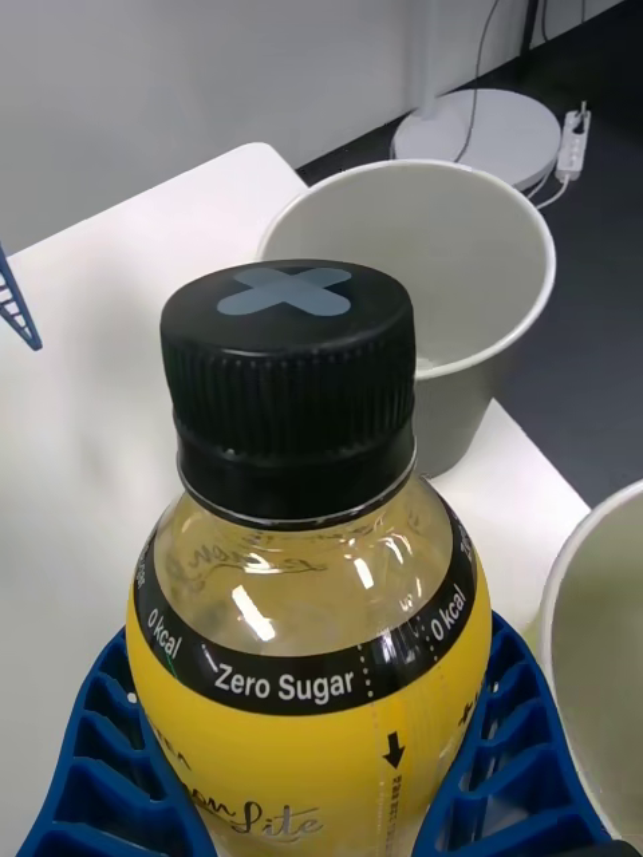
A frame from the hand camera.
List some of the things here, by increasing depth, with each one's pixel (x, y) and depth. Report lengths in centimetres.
1. white bucket: [474, 259]; 44.9 cm
2. white power strip: [569, 164]; 169.5 cm
3. round white stand base: [516, 139]; 176.6 cm

